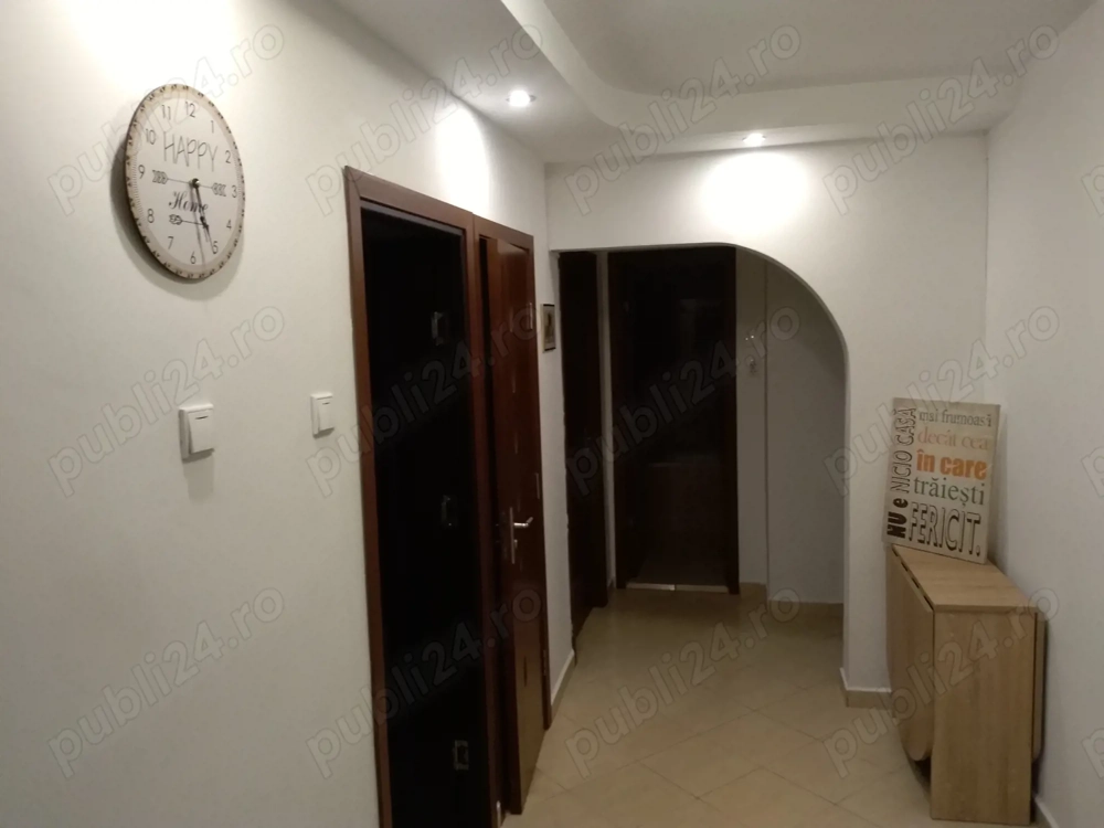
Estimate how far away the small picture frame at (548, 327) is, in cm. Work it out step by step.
Edge pixels: (548, 303), (549, 352)
True size ≈ 21.2 cm
Size in pixels = √((549 - 548)² + (352 - 303)²) = 49 px
Focal length ≈ 830 px
Distance from the camera = focal length · true size / size in pixels = 830 · 21.2 / 49 = 359.1 cm
